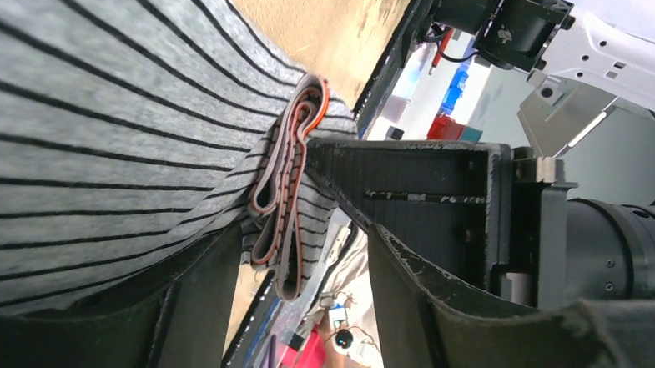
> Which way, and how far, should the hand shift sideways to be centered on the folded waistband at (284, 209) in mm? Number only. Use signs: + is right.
-7
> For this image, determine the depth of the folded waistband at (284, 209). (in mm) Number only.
142
